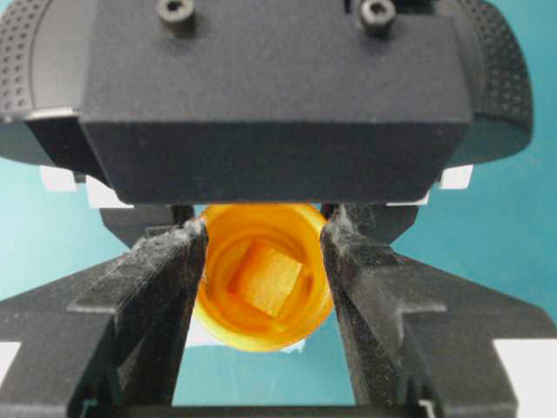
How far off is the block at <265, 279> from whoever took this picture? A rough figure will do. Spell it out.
two hundred nineteen millimetres
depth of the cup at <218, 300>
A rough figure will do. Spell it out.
two hundred thirteen millimetres
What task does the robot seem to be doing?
Handling a small container with something inside
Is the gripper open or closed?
Partly open
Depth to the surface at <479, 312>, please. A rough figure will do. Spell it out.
ninety-two millimetres
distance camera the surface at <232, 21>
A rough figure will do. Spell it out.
seventy-one millimetres
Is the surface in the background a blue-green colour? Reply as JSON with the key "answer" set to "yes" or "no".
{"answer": "yes"}
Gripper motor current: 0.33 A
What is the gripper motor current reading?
0.33 A
